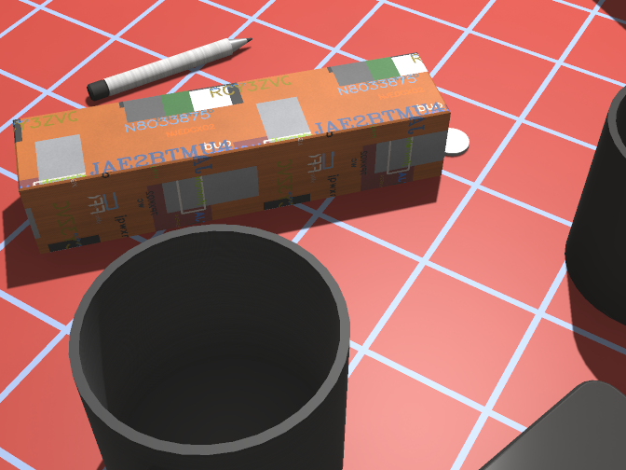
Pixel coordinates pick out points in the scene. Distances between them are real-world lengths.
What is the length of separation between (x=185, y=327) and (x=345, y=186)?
116 mm

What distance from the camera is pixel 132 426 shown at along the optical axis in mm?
337

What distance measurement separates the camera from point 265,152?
1.270ft

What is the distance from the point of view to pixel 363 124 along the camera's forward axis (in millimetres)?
393

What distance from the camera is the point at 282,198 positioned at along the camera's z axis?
41.1 cm

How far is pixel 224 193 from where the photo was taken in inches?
15.70

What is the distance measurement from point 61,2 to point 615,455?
38.3 centimetres

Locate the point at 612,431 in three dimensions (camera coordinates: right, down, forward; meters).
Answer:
(0.109, 0.072, 0.331)

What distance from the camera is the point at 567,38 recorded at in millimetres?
500

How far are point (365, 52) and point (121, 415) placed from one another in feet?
0.820

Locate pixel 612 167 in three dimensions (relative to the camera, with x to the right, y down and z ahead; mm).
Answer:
(111, -25, 336)

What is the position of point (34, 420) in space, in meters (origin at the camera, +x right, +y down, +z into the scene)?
(-0.105, 0.069, 0.344)

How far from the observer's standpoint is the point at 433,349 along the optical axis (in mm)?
365

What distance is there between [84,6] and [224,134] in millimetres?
181

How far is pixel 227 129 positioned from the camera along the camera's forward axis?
390 mm

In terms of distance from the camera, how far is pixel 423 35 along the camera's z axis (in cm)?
50.1

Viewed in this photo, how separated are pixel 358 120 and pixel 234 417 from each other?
5.44 inches

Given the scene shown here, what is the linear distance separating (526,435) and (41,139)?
0.230 meters
